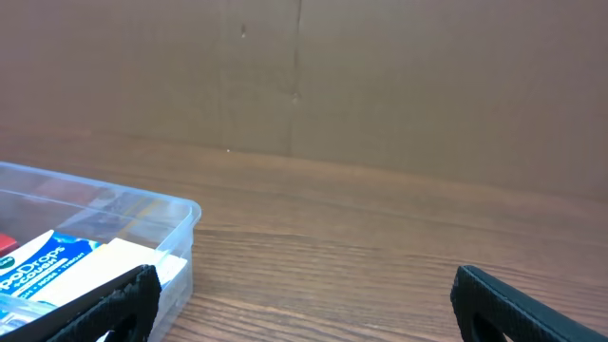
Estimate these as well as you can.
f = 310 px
(1) How close are the fingertips to the box located at (115, 217), distance-wise?
Solution: The box located at (115, 217) is 285 millimeters away.
